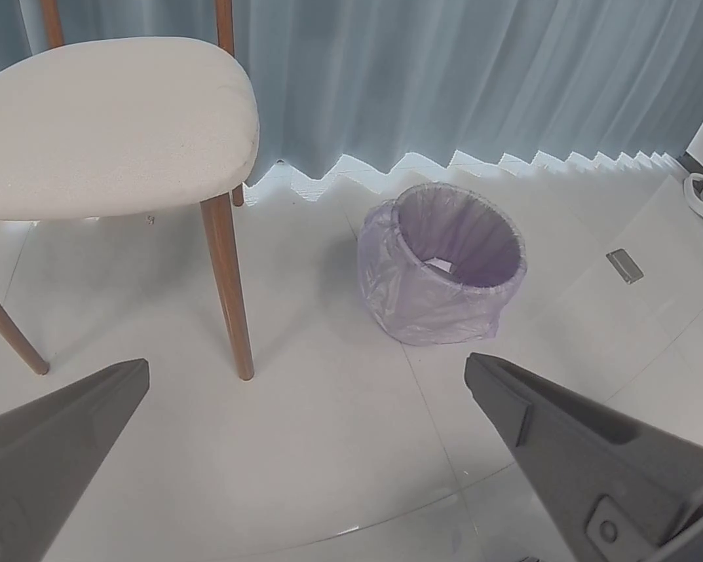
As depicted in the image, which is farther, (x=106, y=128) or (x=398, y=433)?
(x=398, y=433)

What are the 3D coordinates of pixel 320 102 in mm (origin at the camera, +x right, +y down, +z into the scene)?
(-64, -404, 701)

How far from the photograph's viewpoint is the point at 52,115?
0.228 m

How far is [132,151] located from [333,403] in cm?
53.3

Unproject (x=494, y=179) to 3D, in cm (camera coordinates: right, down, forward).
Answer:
(49.0, -32.2, 108.3)

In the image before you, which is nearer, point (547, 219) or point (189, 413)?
point (189, 413)

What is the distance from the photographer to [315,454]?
0.569 meters

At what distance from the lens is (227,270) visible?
0.347m

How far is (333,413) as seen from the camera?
24.14 inches

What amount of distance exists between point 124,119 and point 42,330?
21.89 inches

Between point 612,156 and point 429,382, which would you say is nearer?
point 429,382

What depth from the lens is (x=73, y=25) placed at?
1.232ft

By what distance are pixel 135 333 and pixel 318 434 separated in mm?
383

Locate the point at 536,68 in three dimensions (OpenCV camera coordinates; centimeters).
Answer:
(56.4, -57.5, 80.3)

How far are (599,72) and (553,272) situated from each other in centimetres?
68.9

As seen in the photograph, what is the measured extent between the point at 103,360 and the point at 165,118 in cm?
49.9

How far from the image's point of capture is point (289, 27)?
0.537 meters

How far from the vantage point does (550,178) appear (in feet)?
3.732

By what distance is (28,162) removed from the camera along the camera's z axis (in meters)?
0.201

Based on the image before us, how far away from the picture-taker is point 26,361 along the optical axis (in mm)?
418

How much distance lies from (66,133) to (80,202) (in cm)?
8.6

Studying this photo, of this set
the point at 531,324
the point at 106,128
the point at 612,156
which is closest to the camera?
the point at 106,128

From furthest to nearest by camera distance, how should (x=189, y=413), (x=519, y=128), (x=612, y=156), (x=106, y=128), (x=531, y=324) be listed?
(x=612, y=156) > (x=519, y=128) > (x=531, y=324) > (x=189, y=413) > (x=106, y=128)
